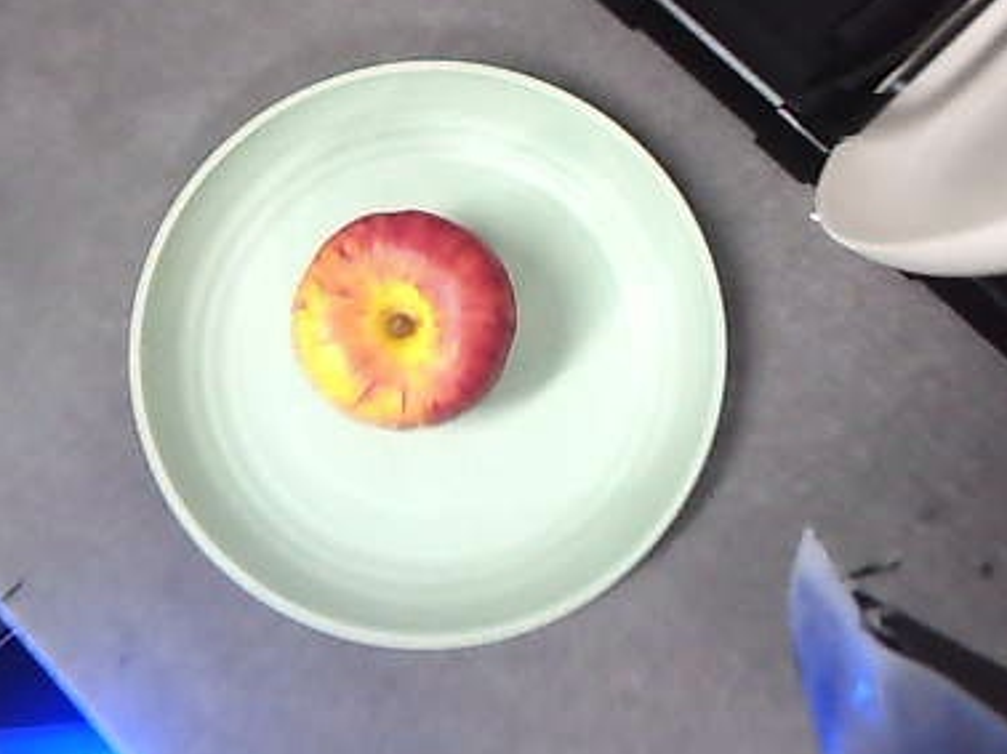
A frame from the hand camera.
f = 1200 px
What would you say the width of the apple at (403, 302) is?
2.6 inches
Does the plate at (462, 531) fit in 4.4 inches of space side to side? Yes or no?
no
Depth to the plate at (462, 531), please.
16.1 inches
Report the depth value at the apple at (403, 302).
14.1 inches
